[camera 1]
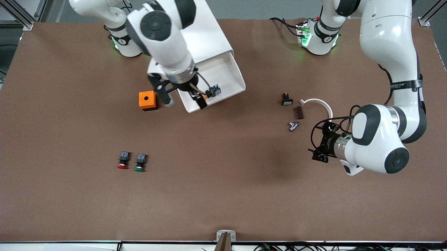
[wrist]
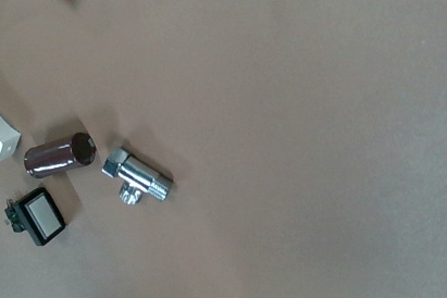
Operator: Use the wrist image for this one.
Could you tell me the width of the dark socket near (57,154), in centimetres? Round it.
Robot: 3 cm.
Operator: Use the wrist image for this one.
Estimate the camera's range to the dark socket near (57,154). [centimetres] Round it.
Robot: 36 cm.
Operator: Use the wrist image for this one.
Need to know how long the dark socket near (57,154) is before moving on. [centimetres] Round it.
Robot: 7 cm.
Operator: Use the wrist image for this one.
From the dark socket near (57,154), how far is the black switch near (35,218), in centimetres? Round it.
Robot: 9 cm.
